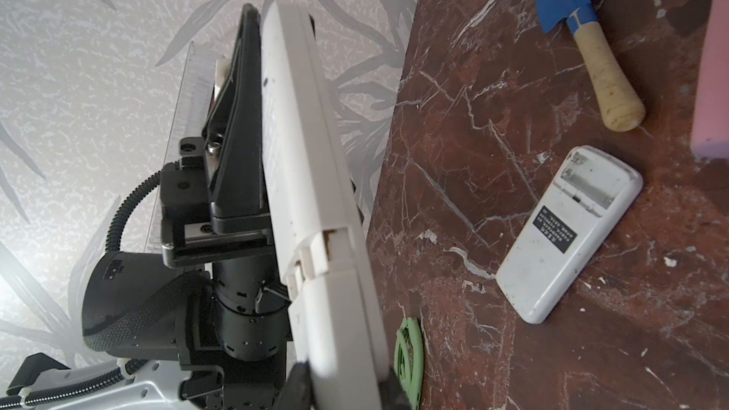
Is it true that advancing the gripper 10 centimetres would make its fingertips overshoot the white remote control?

No

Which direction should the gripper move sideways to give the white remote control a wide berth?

Left

